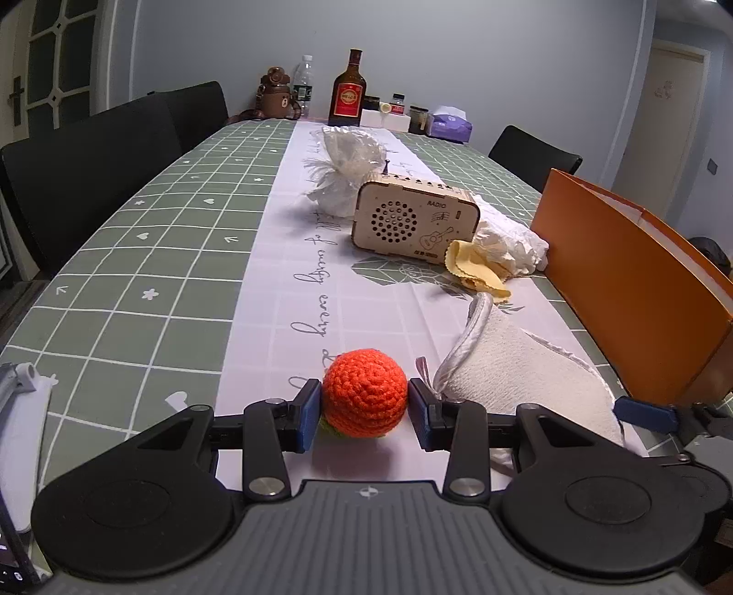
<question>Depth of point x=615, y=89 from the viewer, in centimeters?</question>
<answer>That's 102.2 cm.</answer>
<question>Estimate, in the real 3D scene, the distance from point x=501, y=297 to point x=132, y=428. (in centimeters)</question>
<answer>Estimated: 31.1 cm.</answer>
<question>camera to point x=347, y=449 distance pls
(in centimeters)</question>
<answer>16.9 cm, roughly.</answer>
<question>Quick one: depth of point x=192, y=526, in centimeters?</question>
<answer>Estimated at 4.5 cm.</answer>
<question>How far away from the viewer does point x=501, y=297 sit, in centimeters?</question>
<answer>30.7 cm from the camera.</answer>
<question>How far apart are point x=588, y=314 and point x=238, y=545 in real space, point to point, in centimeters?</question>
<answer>I get 35.6 cm.</answer>
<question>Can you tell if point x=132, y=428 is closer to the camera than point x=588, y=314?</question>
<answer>yes</answer>
